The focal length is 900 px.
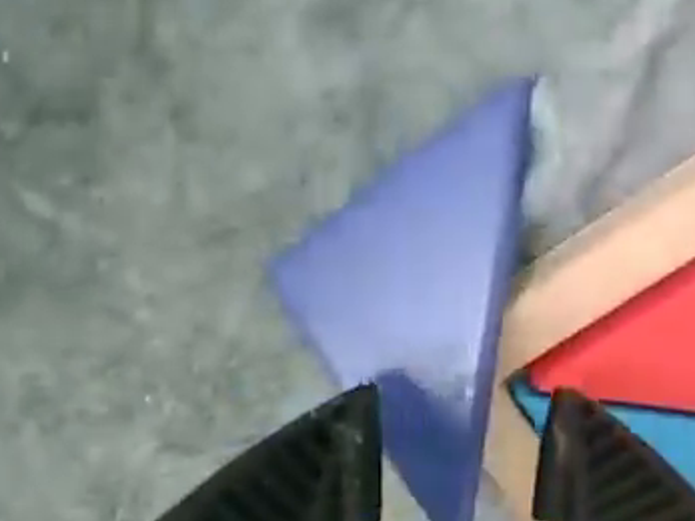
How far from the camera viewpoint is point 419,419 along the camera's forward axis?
132 mm

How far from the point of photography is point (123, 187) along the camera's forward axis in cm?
13.7

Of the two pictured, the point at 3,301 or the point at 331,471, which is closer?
the point at 331,471

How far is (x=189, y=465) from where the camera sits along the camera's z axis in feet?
0.500

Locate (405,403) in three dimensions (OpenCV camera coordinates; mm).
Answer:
(9, 21, 133)

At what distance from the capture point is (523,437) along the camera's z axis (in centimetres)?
13.6

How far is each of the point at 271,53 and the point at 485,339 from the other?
0.050 meters

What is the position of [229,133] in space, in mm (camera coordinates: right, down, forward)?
(-17, -18, 133)

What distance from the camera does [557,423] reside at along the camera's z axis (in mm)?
115

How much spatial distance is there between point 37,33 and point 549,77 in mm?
71

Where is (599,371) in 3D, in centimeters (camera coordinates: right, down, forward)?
(3.7, 1.6, 12.8)

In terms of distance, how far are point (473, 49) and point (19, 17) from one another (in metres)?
0.062

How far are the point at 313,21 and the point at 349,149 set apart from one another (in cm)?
1.8

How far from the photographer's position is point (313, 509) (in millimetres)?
102

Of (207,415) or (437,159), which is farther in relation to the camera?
(207,415)

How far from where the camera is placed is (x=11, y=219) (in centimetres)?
14.0

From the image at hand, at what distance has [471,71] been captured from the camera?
0.127 metres

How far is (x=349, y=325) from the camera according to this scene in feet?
0.442

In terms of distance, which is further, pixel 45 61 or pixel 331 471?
pixel 45 61

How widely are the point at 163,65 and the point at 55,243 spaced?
0.032 metres
